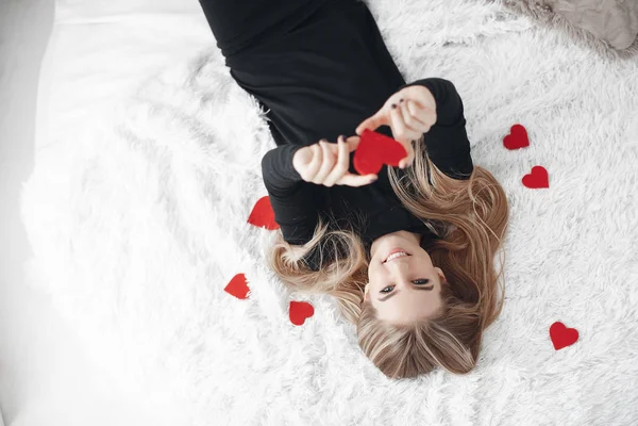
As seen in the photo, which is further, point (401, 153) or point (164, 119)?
point (164, 119)

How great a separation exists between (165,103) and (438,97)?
656 mm

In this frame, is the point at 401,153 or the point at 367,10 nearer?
the point at 401,153

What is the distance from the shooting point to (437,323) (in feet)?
3.82

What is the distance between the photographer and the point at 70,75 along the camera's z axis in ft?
4.78

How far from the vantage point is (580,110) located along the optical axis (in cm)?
138

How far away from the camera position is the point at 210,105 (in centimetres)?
140

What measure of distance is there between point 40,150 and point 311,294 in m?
0.75

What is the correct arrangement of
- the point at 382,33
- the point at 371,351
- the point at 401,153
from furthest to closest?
the point at 382,33
the point at 371,351
the point at 401,153

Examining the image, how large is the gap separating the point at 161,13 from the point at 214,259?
645mm

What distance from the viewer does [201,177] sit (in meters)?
1.36

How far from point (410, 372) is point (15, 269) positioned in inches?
38.8

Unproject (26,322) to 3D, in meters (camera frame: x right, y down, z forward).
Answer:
(-0.71, 0.27, 1.39)

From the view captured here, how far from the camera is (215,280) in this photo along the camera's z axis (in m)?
1.32

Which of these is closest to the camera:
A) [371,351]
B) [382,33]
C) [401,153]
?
[401,153]

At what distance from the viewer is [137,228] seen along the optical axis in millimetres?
1339

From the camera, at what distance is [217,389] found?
1.28 m

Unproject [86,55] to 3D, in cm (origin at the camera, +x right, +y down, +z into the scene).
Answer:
(-59, -40, 146)

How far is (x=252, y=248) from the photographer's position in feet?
4.42

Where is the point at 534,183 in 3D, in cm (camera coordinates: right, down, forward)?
(51, -7, 135)

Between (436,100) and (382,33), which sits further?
(382,33)

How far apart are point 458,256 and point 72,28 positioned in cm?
114

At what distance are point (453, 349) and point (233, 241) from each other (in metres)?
0.55
